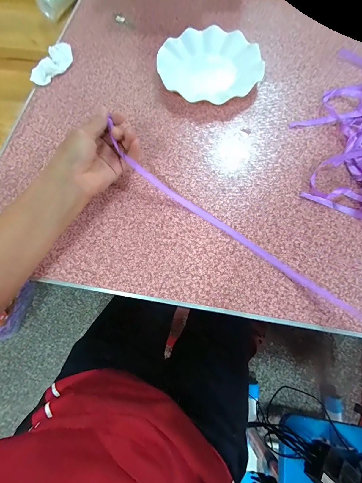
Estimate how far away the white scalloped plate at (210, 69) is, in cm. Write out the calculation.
Opposite edges: (156, 65), (265, 65)
Real span ~ 20.1 cm
Span in pixels = 265 - 156 = 109 px
Focal length ~ 230 px
Distance = focal length * real span / span in pixels = 230 * 20.1 / 109 = 42.4 cm
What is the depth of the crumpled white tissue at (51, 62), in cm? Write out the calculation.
Opposite edges: (69, 44), (37, 85)
Real span ~ 9.8 cm
Span in pixels = sqrt((69 - 37)**2 + (85 - 44)**2) = 52 px
Distance = focal length * real span / span in pixels = 230 * 9.8 / 52 = 43.3 cm
